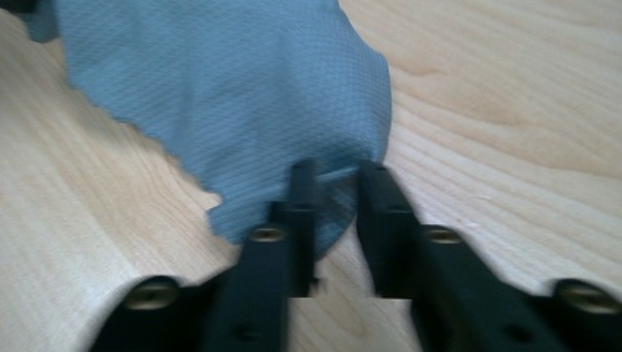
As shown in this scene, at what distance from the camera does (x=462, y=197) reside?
141 mm

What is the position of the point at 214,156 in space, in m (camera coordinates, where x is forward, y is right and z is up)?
(0.133, -0.040, 0.008)

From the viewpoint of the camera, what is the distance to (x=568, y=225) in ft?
0.440

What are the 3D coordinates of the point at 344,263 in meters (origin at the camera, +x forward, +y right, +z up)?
(0.124, 0.013, -0.034)

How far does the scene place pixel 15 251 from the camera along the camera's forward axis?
0.132 metres

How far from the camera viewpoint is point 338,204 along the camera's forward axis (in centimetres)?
10.9

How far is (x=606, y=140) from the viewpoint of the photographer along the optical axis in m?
0.154

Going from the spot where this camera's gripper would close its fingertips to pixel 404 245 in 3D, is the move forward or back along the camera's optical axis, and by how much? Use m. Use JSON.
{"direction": "back", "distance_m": 0.037}

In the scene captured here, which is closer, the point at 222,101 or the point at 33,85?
the point at 222,101

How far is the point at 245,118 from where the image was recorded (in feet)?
0.431

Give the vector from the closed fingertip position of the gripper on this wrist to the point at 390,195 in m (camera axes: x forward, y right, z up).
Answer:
(-0.030, 0.012, 0.001)

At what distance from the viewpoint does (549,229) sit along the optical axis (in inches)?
5.24

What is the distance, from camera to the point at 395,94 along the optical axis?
0.169 meters

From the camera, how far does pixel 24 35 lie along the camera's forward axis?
195mm

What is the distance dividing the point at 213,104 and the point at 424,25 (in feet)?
0.463

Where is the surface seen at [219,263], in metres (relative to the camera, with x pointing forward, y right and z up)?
(0.123, -0.035, -0.034)

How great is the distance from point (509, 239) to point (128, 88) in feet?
0.576

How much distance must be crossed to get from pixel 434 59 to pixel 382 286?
14.9cm

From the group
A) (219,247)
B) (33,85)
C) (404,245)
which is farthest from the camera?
(33,85)

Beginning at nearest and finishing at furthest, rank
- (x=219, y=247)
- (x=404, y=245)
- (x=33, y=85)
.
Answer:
(x=404, y=245) < (x=219, y=247) < (x=33, y=85)

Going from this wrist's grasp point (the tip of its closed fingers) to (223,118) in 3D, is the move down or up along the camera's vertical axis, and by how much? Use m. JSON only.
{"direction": "up", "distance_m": 0.031}

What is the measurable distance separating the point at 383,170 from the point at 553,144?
0.369 ft

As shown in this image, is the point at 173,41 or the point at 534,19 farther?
the point at 534,19

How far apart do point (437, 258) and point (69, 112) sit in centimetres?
19.0

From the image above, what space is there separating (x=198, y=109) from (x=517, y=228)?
0.472 feet

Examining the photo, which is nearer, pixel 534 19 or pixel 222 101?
pixel 222 101

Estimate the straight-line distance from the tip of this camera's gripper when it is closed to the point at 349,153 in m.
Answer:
0.016
